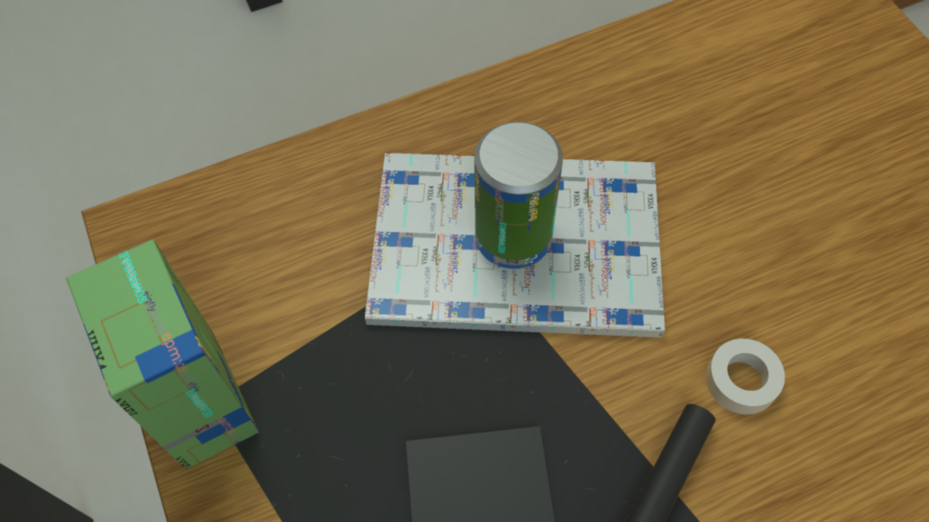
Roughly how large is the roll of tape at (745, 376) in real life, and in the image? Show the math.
True size ~ 5.6 cm
Opposite edges: (711, 359), (778, 393)
Apparent size = sqrt((778 - 711)**2 + (393 - 359)**2) = 75 px
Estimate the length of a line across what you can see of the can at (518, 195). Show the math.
True size ~ 6.3 cm
Opposite edges: (475, 195), (557, 195)
Apparent size = 557 - 475 = 82 px
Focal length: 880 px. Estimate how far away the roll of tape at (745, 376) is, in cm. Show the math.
Depth = focal length * true size / apparent size = 880 * 5.6 / 75 = 65.7 cm
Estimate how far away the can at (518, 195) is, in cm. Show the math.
Depth = focal length * true size / apparent size = 880 * 6.3 / 82 = 67.6 cm
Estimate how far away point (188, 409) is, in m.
0.60
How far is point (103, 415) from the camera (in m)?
1.49
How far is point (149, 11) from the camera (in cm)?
194.2
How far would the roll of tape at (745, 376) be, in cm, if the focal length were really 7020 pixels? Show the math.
Depth = focal length * true size / apparent size = 7020 * 5.6 / 75 = 524.2 cm
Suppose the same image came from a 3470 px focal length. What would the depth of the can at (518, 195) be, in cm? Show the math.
Depth = focal length * true size / apparent size = 3470 * 6.3 / 82 = 266.6 cm
